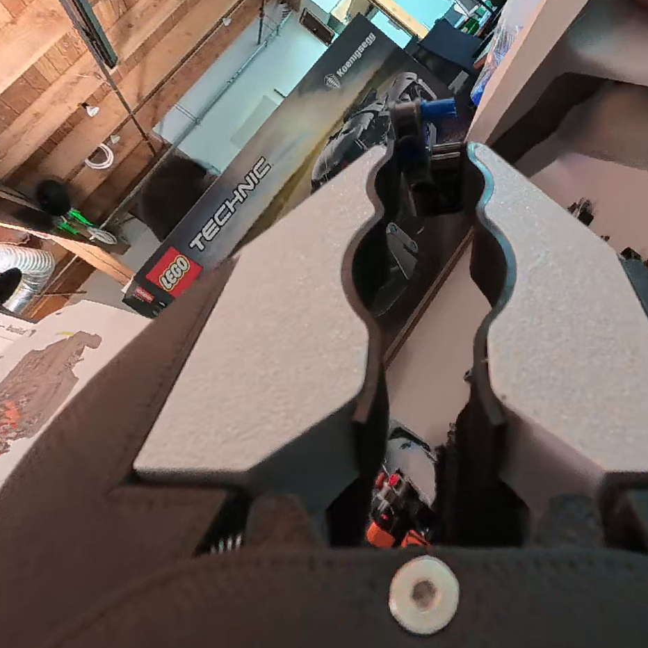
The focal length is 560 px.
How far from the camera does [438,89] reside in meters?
0.614

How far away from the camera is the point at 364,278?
10.0 centimetres

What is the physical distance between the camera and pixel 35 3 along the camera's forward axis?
4.282m

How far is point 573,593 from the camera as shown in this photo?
5.2 centimetres
